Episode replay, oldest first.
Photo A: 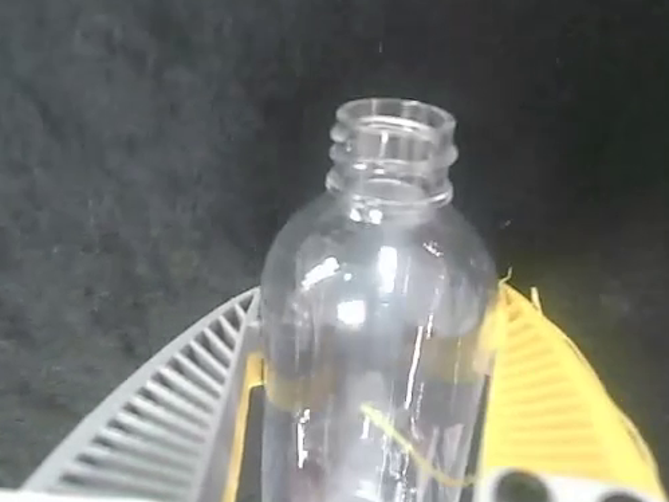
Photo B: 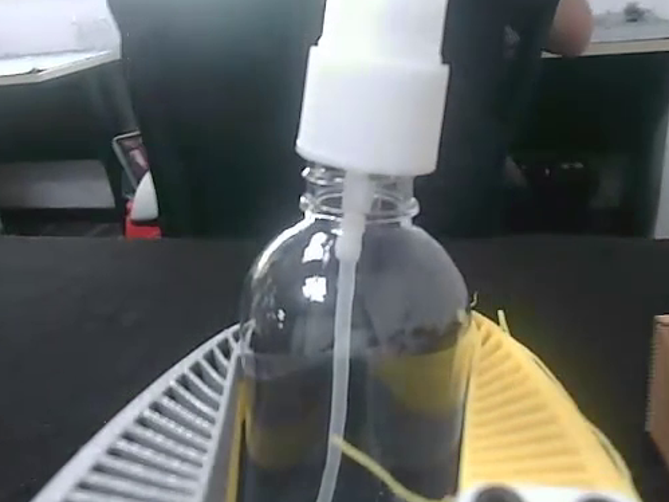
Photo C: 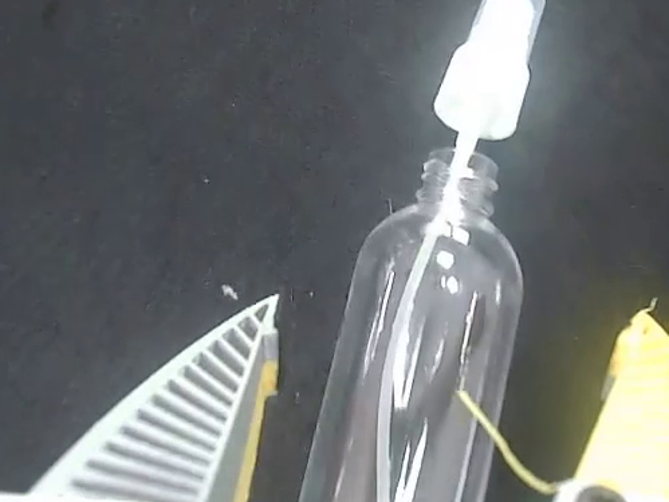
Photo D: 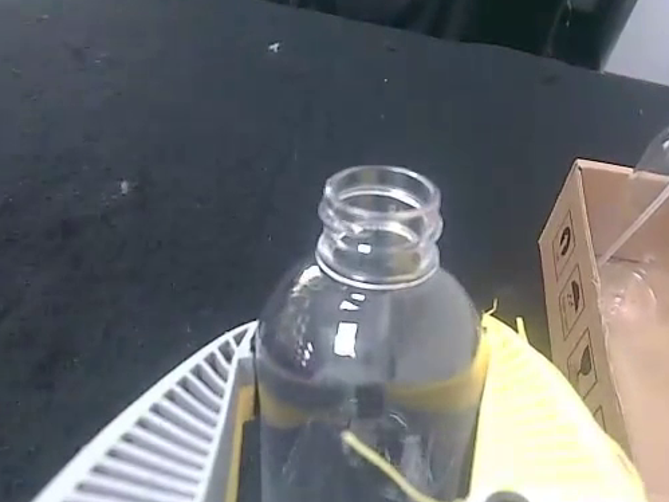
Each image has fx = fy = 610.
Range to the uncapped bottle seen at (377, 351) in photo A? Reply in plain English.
The z-distance from the camera to the uncapped bottle seen at (377, 351) in photo A is 101 mm.
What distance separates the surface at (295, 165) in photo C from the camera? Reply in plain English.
The distance from the camera to the surface at (295, 165) in photo C is 170 mm.
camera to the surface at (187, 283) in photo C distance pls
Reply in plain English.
The surface at (187, 283) in photo C has a depth from the camera of 170 mm.
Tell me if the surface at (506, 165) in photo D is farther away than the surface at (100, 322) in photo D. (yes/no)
yes
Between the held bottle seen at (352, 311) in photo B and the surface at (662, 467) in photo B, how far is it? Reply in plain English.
The direct distance between the surface at (662, 467) in photo B and the held bottle seen at (352, 311) in photo B works out to 235 mm.
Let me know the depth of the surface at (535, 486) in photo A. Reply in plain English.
As far as I can tell, the surface at (535, 486) in photo A is 79 mm from the camera.
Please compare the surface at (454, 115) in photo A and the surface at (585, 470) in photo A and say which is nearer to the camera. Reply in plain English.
The nearer to the camera, of the surface at (454, 115) in photo A and the surface at (585, 470) in photo A, is the surface at (585, 470) in photo A.
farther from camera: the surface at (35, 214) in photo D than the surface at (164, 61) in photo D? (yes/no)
no
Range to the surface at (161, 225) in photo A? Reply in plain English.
From the lens, the surface at (161, 225) in photo A is about 128 mm away.
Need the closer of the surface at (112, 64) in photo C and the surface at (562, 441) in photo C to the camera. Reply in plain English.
Of the surface at (112, 64) in photo C and the surface at (562, 441) in photo C, the lower depth value goes to the surface at (562, 441) in photo C.
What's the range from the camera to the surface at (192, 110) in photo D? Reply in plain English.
As far as I can tell, the surface at (192, 110) in photo D is 349 mm from the camera.
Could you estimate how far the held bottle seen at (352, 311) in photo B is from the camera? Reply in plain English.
The photo places the held bottle seen at (352, 311) in photo B at a depth of 100 mm.
